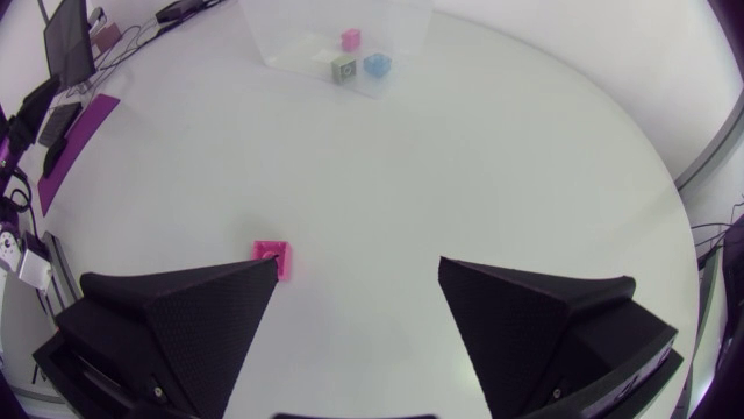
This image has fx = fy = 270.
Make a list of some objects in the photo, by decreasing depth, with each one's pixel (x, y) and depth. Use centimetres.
gray cube: [343, 68]; 32.7 cm
light blue block: [378, 65]; 29.8 cm
clear plastic bin: [363, 47]; 27.7 cm
pink plastic cube: [351, 38]; 27.1 cm
pink plastic cube: [281, 250]; 22.3 cm

